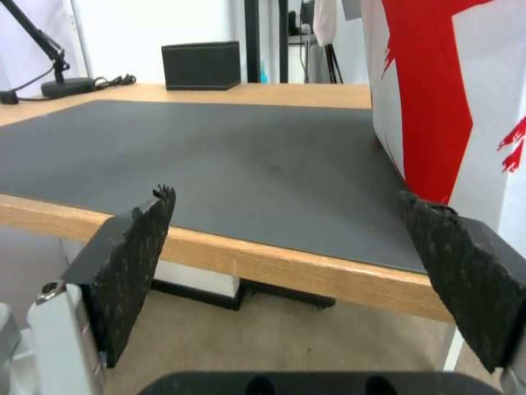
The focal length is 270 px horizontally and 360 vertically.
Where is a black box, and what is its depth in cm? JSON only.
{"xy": [207, 65], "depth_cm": 75.1}
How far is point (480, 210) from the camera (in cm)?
17.2
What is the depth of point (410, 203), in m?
0.118
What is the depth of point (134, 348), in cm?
112.6
